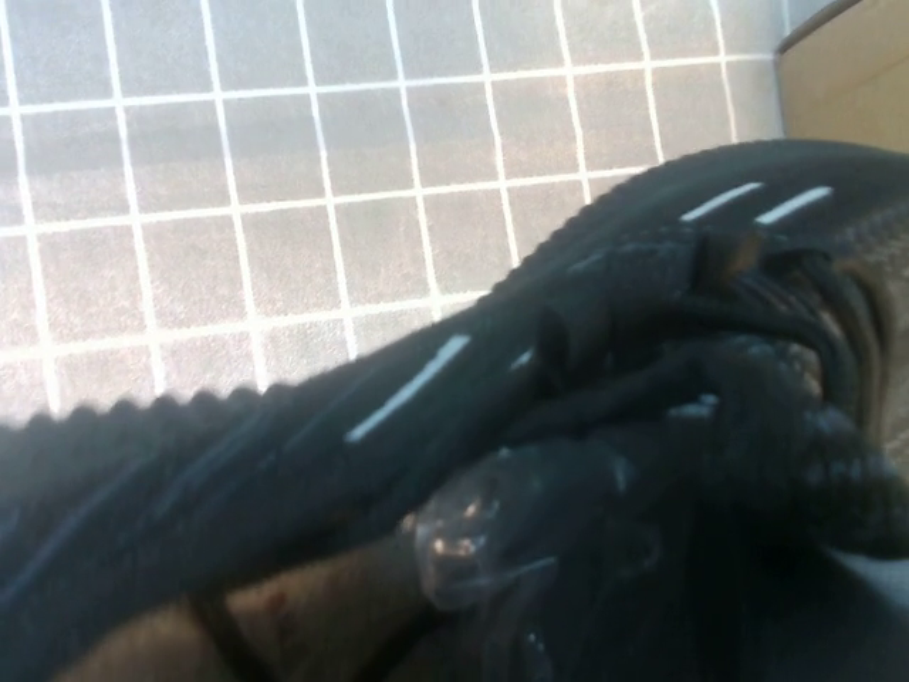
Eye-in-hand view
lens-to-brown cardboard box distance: 364 millimeters
